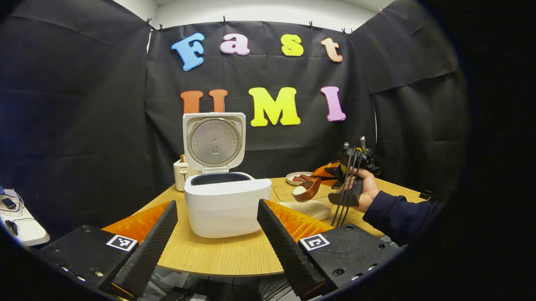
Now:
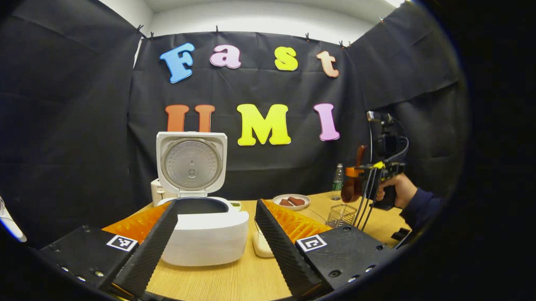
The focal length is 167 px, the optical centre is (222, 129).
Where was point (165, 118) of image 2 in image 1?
[181, 103]
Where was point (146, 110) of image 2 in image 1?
[162, 97]
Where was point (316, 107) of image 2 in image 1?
[322, 90]
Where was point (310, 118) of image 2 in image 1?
[318, 100]
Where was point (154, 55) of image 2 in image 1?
[165, 45]
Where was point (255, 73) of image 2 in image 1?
[263, 59]
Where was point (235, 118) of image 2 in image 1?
[247, 101]
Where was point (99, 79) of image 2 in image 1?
[115, 71]
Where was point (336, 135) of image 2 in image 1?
[342, 116]
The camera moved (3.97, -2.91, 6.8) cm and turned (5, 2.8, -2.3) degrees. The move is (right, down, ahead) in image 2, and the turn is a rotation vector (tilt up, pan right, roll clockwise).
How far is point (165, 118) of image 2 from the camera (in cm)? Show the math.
In image 1: (181, 103)
Lens distortion: too large to triangulate
Estimated depth ≈ 103.6 cm
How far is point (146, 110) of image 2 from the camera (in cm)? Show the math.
In image 1: (162, 97)
Lens distortion: too large to triangulate
Estimated depth ≈ 100.9 cm
